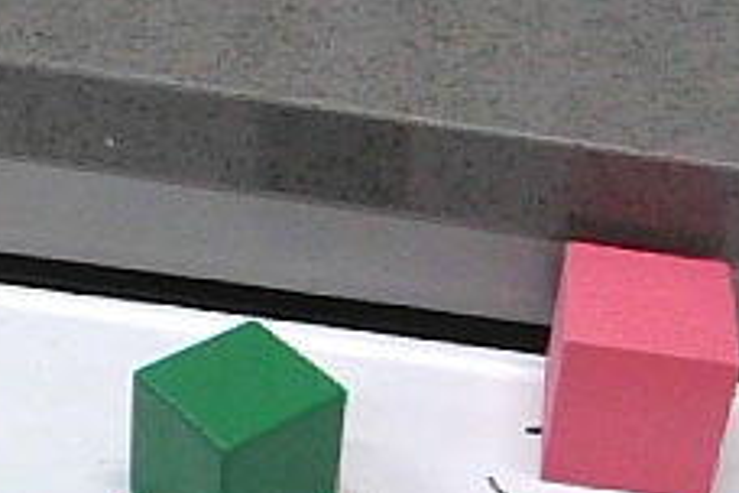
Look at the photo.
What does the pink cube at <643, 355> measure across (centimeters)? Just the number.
6.3
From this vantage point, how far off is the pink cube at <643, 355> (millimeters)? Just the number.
517
